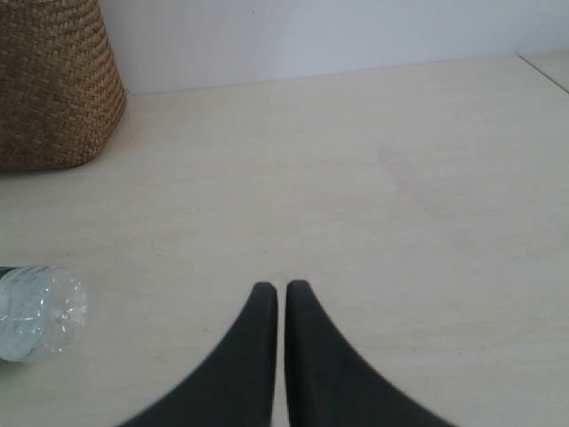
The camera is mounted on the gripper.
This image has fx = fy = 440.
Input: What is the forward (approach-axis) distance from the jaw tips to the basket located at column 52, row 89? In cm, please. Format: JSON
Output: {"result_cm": 36.2}
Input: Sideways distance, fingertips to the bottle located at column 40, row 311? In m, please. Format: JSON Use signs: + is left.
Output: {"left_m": 0.156}
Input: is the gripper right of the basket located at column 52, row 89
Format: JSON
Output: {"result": true}
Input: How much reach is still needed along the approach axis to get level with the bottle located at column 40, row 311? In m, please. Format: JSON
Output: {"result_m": 0.145}
